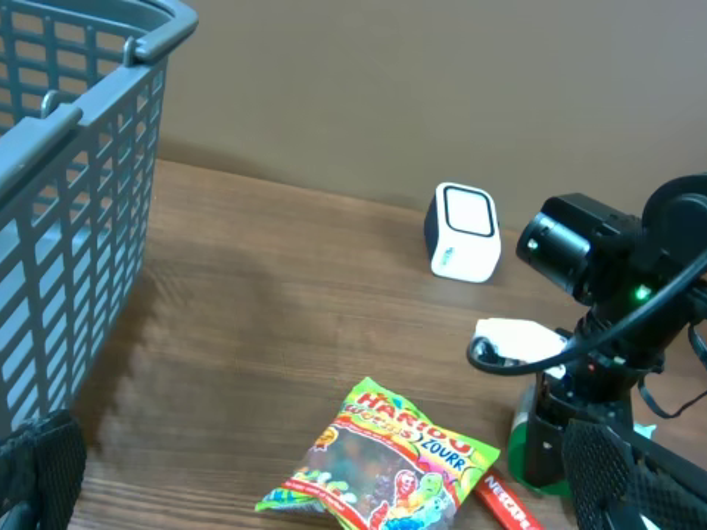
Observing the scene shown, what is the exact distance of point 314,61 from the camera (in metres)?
0.651

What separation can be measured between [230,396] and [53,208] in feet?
0.850

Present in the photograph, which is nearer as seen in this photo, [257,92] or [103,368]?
[103,368]

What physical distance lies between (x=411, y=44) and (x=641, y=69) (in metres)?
0.319

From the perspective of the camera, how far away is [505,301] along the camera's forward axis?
0.660m

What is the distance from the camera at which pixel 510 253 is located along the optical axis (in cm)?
76.1

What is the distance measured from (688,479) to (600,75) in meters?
0.735

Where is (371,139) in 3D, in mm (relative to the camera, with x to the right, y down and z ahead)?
(26, -190, 724)

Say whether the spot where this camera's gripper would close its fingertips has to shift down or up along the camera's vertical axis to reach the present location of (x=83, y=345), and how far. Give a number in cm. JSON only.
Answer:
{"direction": "down", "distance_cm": 2.6}

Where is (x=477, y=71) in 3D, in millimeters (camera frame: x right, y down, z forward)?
(170, -267, 667)

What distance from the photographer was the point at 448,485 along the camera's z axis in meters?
0.369

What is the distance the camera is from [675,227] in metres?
0.305

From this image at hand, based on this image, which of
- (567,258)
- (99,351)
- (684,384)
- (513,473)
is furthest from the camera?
(684,384)

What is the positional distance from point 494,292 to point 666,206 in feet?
1.211

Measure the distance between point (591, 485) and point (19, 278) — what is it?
24.4 centimetres

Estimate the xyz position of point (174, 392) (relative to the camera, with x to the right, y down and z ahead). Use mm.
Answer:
(-161, 114, 420)

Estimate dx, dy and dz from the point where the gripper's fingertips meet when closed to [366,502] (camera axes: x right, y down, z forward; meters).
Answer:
(0.014, 0.136, 0.246)

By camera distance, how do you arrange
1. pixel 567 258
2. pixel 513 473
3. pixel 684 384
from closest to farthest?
pixel 567 258, pixel 513 473, pixel 684 384

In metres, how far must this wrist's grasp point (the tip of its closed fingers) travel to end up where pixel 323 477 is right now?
0.288

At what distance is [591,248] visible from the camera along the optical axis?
359mm

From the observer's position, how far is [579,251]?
14.34 inches

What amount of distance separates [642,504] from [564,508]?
42.6 centimetres

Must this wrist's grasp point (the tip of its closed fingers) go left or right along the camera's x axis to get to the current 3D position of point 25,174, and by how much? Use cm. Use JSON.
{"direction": "left", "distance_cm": 11.0}

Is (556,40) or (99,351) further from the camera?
(556,40)

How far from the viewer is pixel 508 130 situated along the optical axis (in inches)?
28.42

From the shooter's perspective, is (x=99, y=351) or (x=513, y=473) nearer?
(x=99, y=351)

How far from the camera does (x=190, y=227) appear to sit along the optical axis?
0.612 m
